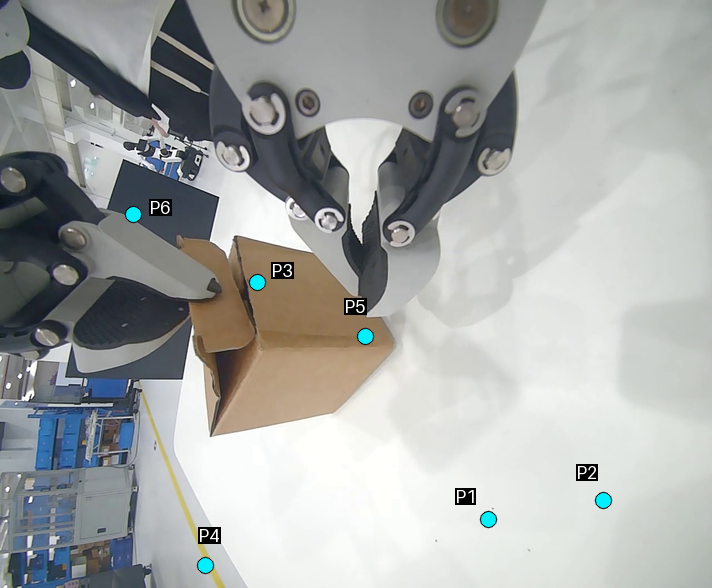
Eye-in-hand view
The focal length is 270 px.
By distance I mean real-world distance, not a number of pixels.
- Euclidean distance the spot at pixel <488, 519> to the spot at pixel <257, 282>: 15.5 cm
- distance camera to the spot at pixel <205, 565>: 178.8 cm
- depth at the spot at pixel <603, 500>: 8.7 cm
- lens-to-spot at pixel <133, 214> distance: 87.7 cm
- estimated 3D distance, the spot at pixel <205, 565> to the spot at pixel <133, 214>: 252.1 cm
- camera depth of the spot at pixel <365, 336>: 15.1 cm
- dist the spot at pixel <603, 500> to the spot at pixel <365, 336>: 11.8 cm
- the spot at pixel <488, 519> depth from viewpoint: 11.3 cm
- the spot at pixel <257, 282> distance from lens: 13.5 cm
